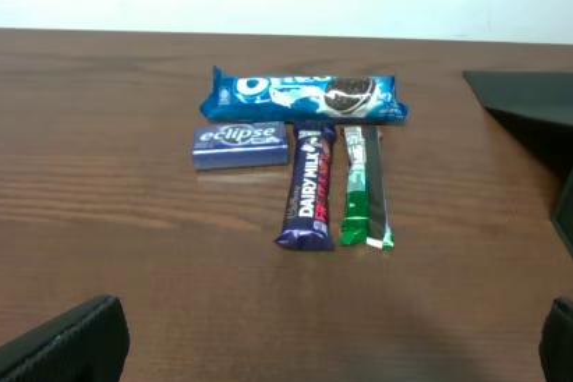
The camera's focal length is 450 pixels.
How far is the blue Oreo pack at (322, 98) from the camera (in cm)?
41.4
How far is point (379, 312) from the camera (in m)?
0.280
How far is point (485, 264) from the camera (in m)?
0.312
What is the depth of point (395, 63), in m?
0.555
